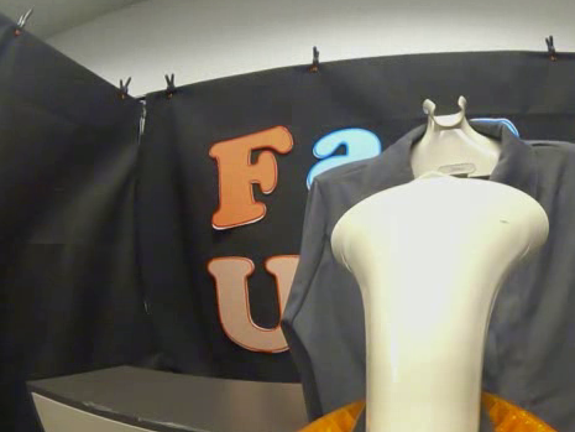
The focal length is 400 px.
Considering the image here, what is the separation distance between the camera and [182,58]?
2.35 metres

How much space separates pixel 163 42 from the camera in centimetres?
245.1

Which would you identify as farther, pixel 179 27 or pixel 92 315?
pixel 179 27

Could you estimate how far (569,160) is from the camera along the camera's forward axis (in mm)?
446

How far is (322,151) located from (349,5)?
156.8 centimetres

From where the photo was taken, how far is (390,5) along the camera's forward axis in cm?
212.1

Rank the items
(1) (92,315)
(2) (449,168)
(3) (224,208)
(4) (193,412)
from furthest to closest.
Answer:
1. (3) (224,208)
2. (1) (92,315)
3. (4) (193,412)
4. (2) (449,168)

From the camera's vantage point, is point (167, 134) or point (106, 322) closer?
point (106, 322)

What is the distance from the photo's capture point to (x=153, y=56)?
2.43 metres

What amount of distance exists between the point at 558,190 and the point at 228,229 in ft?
3.35

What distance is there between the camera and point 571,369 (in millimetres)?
347

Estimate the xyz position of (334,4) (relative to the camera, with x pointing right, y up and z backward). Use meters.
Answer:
(0.182, 1.510, -2.218)

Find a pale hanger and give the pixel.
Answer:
(454,140)

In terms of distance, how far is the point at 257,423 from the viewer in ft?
1.65

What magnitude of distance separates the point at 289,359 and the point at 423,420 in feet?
3.82

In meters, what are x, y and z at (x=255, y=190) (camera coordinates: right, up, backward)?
(-0.106, 0.094, -1.302)

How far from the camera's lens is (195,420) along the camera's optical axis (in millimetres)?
520

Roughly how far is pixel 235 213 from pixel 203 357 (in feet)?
1.78

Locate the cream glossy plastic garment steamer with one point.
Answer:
(429,326)
